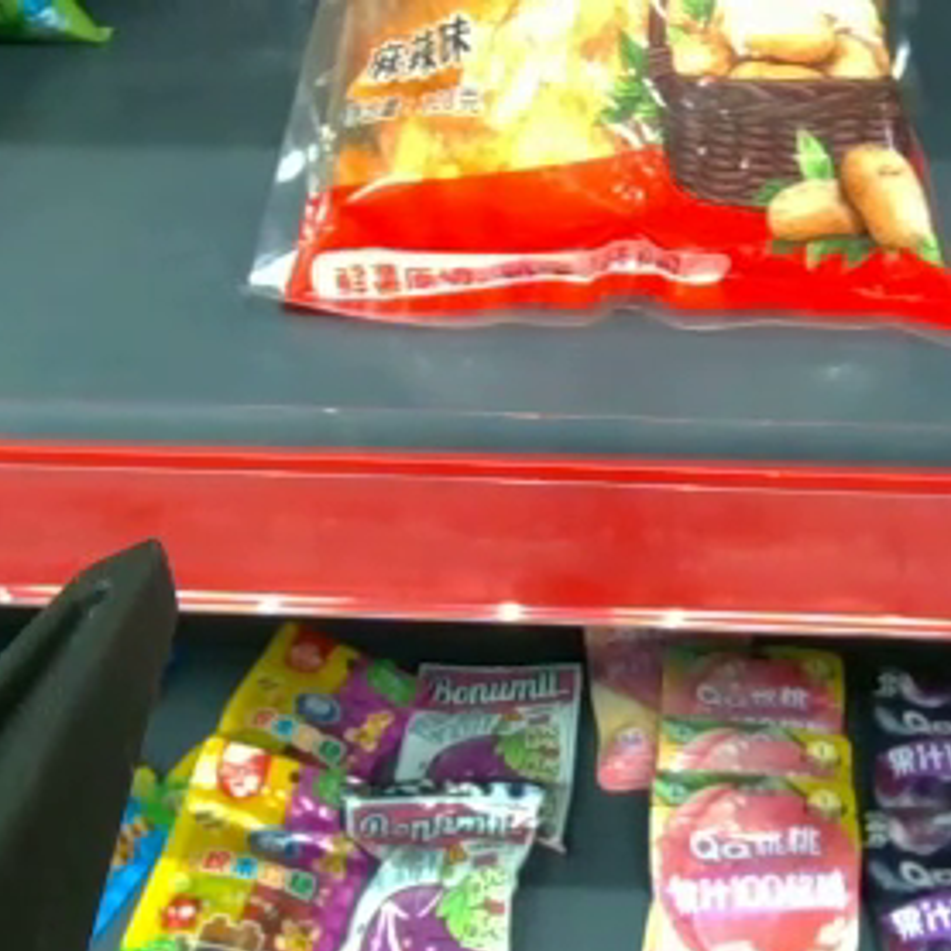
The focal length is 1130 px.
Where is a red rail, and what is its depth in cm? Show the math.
Location: (533, 516)
Edges: (529, 619), (534, 461)
Apparent size = √((534 − 529)² + (619 − 461)²) = 158 px
Actual size ≈ 3.7 cm
Depth = focal length × actual size / apparent size = 1130 × 3.7 / 158 = 26.5 cm
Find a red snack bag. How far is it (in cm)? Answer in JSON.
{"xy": [616, 156], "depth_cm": 27.3}
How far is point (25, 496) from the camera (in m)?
0.271
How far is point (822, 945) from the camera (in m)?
0.601
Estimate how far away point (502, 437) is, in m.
0.264
